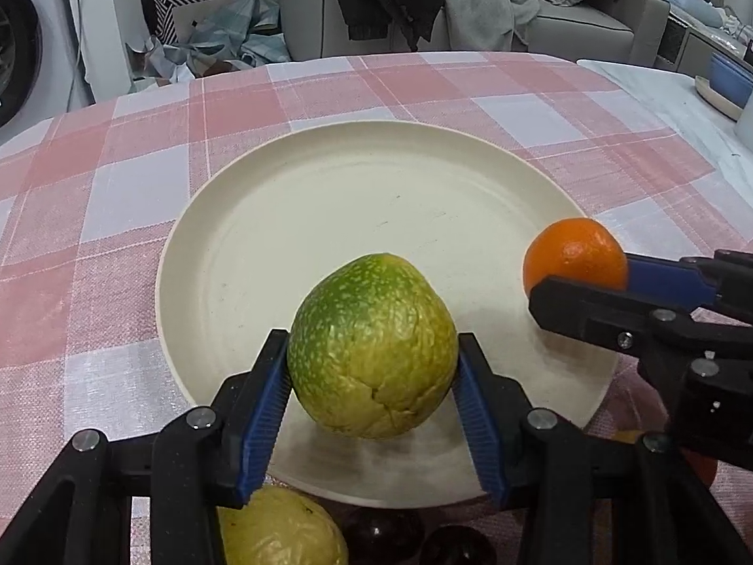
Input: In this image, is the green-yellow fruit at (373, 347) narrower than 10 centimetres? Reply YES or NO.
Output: YES.
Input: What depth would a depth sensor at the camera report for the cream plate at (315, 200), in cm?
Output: 20.6
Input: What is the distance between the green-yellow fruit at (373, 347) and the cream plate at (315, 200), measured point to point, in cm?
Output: 12.8
